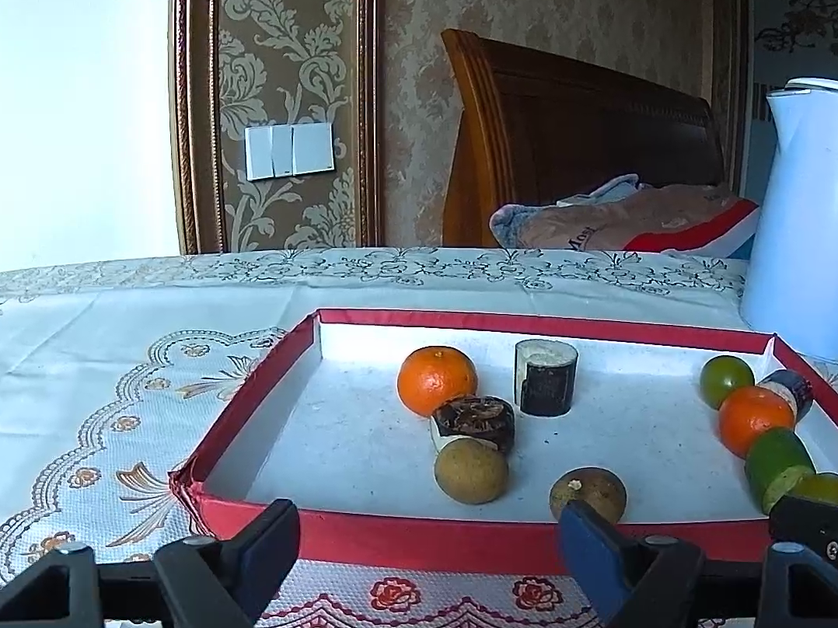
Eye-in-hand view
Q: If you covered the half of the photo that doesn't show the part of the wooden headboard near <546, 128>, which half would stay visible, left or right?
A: Right
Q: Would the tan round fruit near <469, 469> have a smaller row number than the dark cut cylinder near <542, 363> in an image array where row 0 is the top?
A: No
